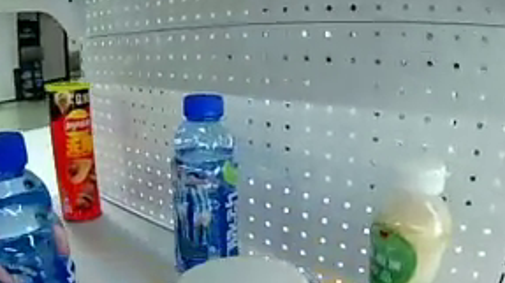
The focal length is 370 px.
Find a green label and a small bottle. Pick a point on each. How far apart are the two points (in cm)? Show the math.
Green label: pixel (393, 255), depth ~ 23.6 cm
Small bottle: pixel (204, 176), depth ~ 34.9 cm
Difference across the image ~ 15.0 cm
Depth difference = 34.9 - 23.6 = 11.3 cm
Distance = sqrt(difference across the image**2 + depth difference**2) = sqrt(15.0**2 + 11.3**2) = 18.8 cm
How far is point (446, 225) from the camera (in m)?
0.231
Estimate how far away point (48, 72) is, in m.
6.662
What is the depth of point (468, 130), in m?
0.282
